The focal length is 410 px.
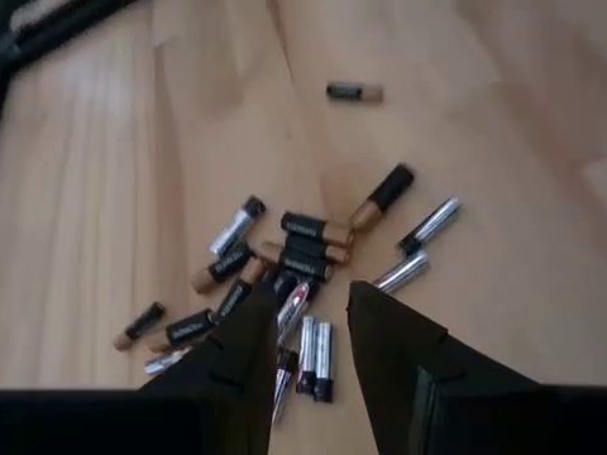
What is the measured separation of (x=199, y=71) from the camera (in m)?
0.398

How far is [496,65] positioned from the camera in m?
0.285

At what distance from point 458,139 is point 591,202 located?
0.080 m

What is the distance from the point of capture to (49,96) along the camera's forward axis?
19.10 inches

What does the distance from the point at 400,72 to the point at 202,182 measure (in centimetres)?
17.3

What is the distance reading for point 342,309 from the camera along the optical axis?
245 mm

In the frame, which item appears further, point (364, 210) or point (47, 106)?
point (47, 106)

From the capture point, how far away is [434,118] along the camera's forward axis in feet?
0.926

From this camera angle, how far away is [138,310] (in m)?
0.295

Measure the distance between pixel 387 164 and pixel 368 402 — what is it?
0.208m

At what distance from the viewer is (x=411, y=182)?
0.857 ft

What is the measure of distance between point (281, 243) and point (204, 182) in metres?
0.095

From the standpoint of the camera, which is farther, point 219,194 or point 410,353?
point 219,194

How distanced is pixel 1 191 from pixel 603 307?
0.540m

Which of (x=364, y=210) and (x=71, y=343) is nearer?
(x=364, y=210)

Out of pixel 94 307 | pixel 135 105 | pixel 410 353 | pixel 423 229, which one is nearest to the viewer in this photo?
pixel 410 353

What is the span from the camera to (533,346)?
0.676 feet

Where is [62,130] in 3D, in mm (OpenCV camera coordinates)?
(-273, -110, 440)

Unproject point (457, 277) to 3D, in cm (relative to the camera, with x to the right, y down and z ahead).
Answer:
(8.4, 2.8, 23.2)

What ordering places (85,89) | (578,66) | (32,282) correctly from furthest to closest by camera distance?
(85,89) → (32,282) → (578,66)

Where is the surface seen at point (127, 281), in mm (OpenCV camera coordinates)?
(-140, 43, 311)

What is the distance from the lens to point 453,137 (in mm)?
271

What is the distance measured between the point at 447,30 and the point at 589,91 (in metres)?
0.107
